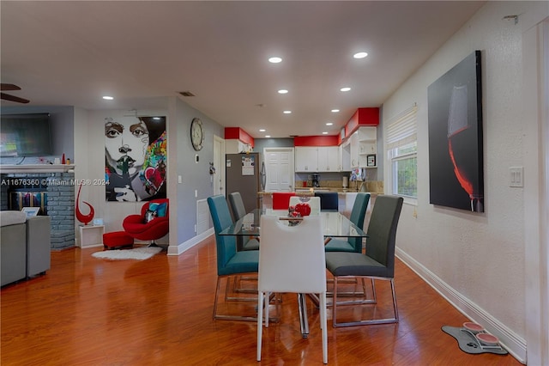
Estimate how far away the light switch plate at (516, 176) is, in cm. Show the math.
Edges: (516, 166), (516, 187)
True span ≈ 13.5 cm
Span in the image = 187 − 166 = 21 px
Focal length ≈ 300 px
Depth = focal length × true span / span in the image = 300 × 13.5 / 21 = 192.9 cm
